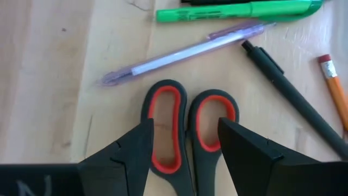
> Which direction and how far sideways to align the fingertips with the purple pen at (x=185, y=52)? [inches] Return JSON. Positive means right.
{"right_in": -0.1}
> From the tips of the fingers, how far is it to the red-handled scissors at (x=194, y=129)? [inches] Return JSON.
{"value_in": 0.7}
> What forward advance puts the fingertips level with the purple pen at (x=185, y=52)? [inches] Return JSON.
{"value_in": 1.5}
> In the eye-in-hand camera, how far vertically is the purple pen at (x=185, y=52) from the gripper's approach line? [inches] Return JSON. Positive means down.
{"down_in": -1.6}
